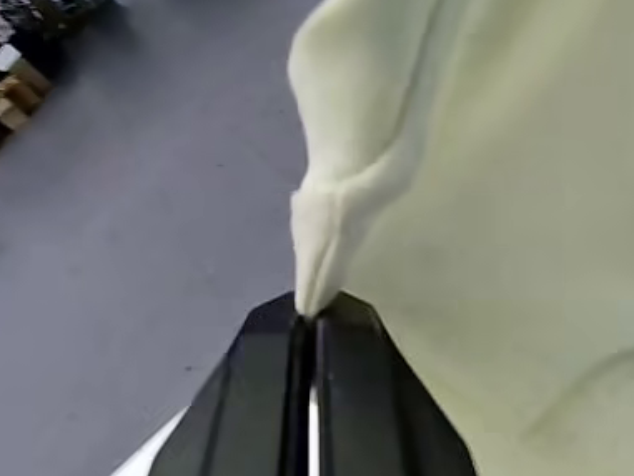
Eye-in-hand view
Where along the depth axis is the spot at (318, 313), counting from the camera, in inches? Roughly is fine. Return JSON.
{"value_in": 3}
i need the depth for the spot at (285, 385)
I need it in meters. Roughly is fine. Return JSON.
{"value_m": 0.07}
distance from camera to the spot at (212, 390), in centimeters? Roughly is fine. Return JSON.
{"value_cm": 7}
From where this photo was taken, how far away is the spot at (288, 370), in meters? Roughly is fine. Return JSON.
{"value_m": 0.07}
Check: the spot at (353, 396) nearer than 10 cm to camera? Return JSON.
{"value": true}
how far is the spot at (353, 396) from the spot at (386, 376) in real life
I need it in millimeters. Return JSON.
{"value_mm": 5}
